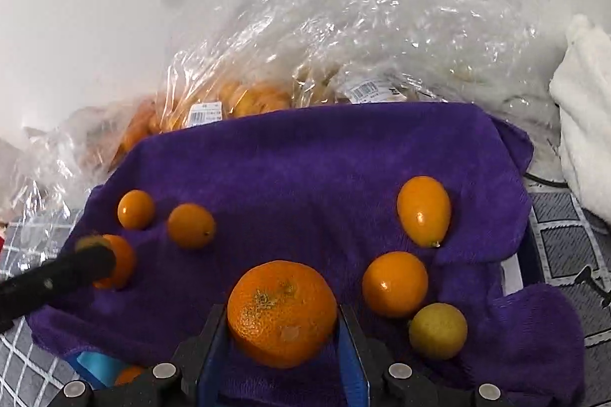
Operator: Which one would be bigger if you held them side by side, the yellow fruit @ (438, 328) or the big orange @ (282, 305)?
Robot: the big orange
Operator: To get to the big orange @ (282, 305) in this view, which way must the yellow fruit @ (438, 328) slide, left or right?
Robot: left
